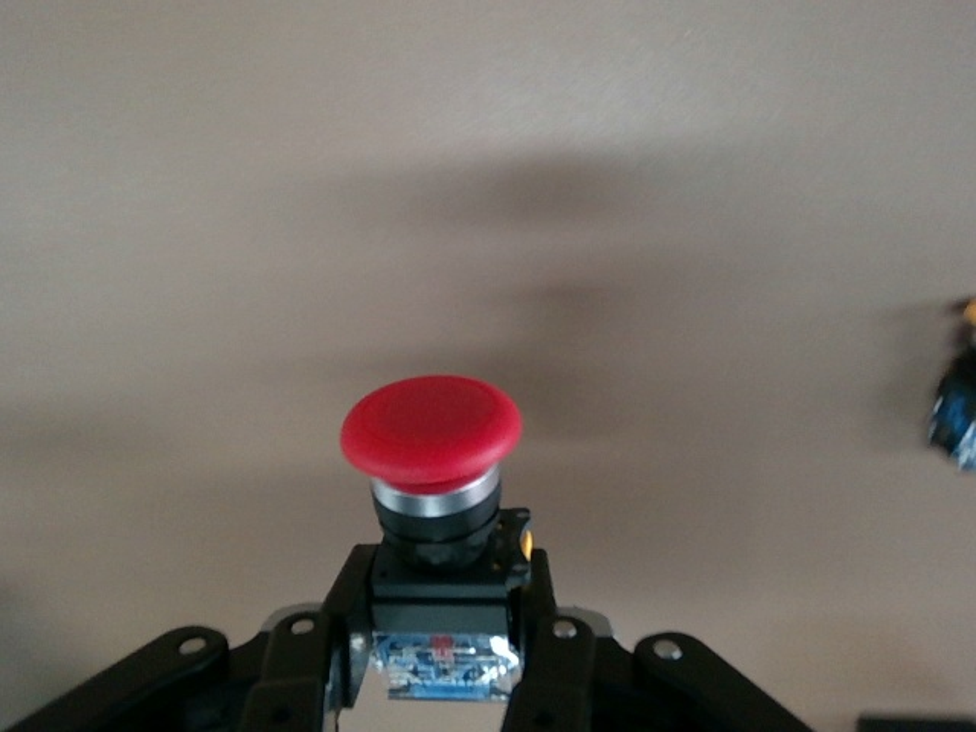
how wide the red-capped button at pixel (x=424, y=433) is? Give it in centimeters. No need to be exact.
A grasp on the red-capped button at pixel (x=424, y=433) requires a jaw opening of about 4 cm.
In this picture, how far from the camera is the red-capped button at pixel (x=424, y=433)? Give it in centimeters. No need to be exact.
Measured from the camera, the red-capped button at pixel (x=424, y=433) is 13 cm away.
